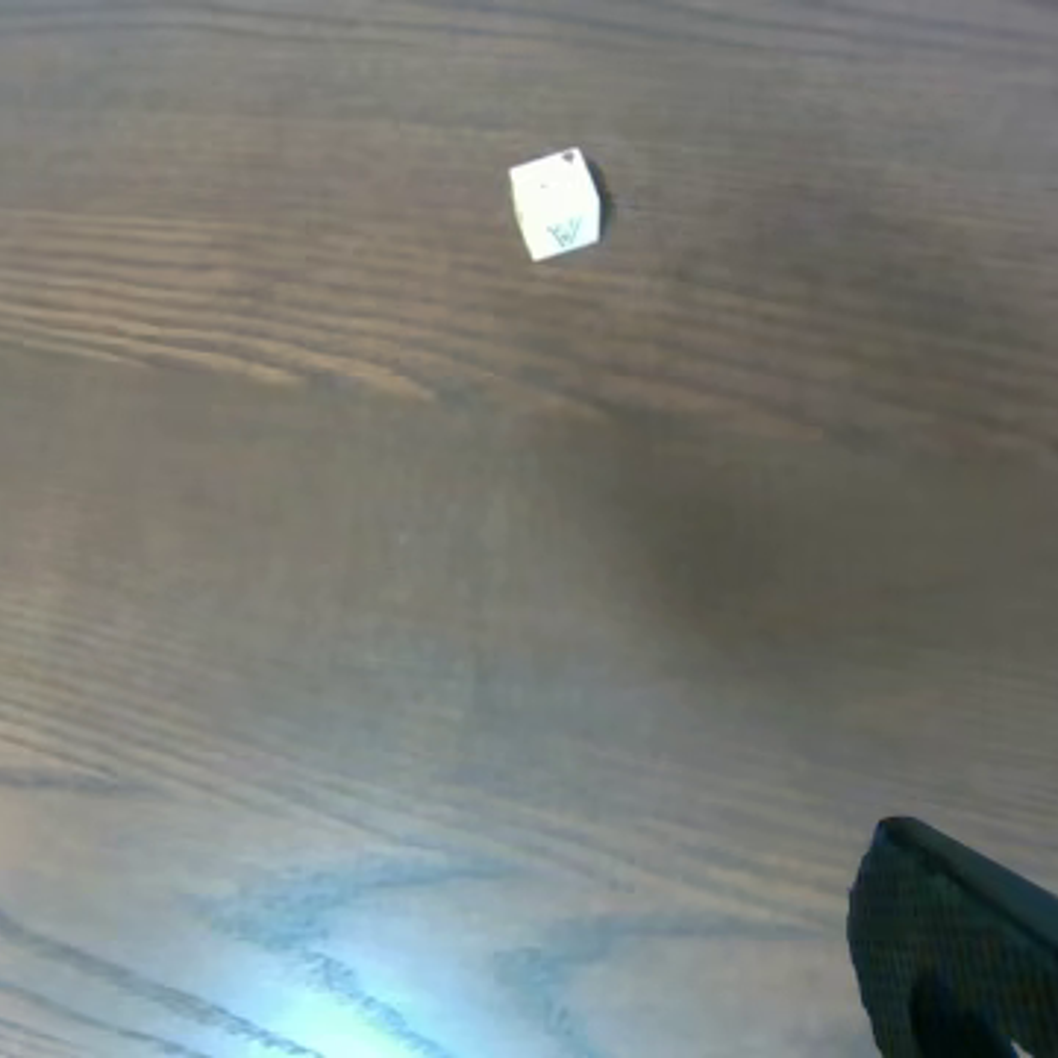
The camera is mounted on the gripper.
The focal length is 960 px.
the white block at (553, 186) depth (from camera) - 39.8 centimetres
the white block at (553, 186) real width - 3.4 centimetres
